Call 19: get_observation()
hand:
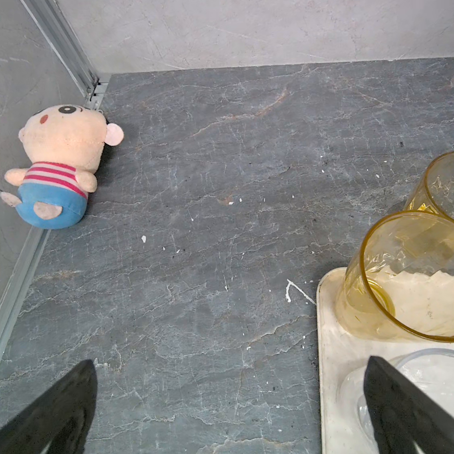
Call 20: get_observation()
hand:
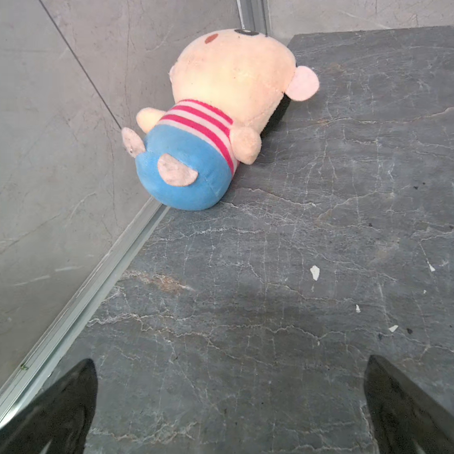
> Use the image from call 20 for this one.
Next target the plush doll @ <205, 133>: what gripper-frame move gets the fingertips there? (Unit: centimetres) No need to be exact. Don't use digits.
two centimetres left, five centimetres up, sixteen centimetres forward
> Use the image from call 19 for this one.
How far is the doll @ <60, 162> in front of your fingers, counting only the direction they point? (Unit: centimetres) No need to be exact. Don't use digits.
thirty centimetres
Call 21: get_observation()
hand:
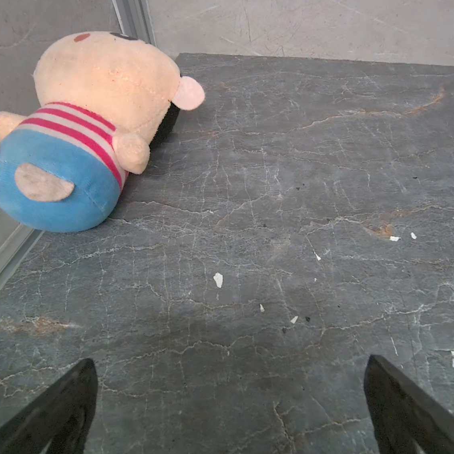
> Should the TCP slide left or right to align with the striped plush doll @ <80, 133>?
left
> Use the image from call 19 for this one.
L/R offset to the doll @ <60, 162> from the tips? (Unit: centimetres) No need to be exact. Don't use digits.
twenty-three centimetres left
